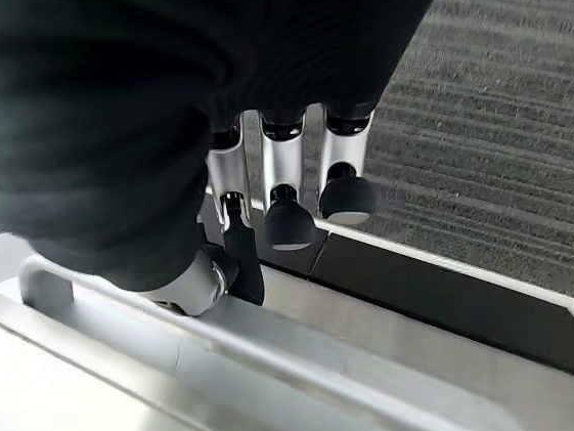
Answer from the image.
<question>Measure how far the spot at pixel x=232, y=418 and the spot at pixel x=296, y=351 are from each other. Use cm. Answer in a sentence.</question>
<answer>It's about 4.6 centimetres.</answer>
<question>Find the depth of the spot at pixel x=296, y=351. Use cm. Answer in a sentence.</question>
<answer>It's 11.5 centimetres away.</answer>
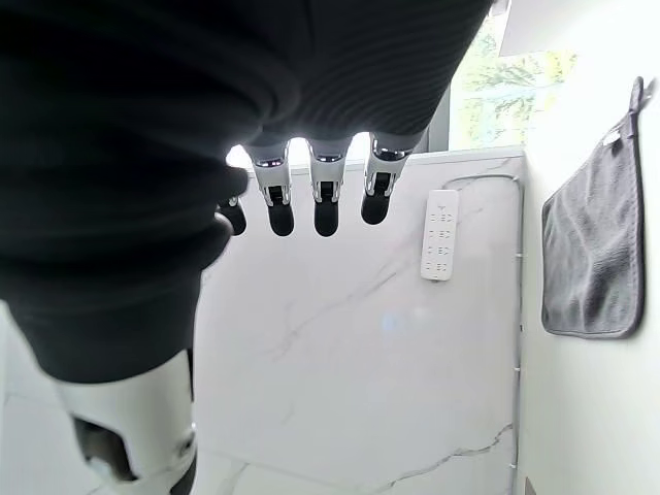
<question>Measure how far the spot at pixel x=489, y=311 and the spot at pixel x=185, y=277 are from each other. Use cm. Answer in a sentence.</question>
<answer>It's about 81.2 centimetres.</answer>
<question>Find the depth of the spot at pixel x=421, y=336. Use cm. Answer in a sentence.</question>
<answer>It's 79.9 centimetres away.</answer>
